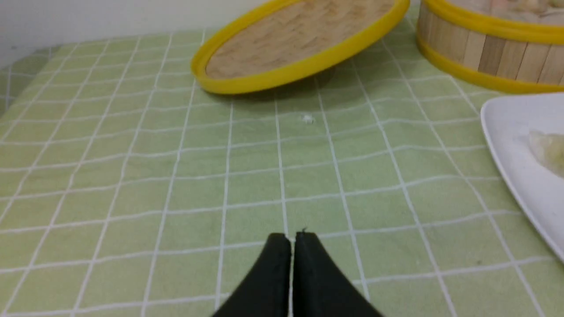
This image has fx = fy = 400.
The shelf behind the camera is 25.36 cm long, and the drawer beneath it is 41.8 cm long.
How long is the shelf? 25.36 cm
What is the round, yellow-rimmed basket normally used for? Steaming food
Find the distance between the plate located at (x=507, y=145) and the camera. Measure in cm. No need to be exact. 33
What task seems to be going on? The robot seems to be moving food between a plate and a steamer basket.
How far away from the viewer does point (x=432, y=149) sit, in cm? No need to be exact. 34
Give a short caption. Steamer basket, lid and white plate on a green tiled surface
Work out how far point (x=458, y=273) is from the camera's viewpoint. Measure in cm. No need to be exact. 25
Between point (x=365, y=171) and point (x=217, y=259), which is at greater depth? point (x=365, y=171)
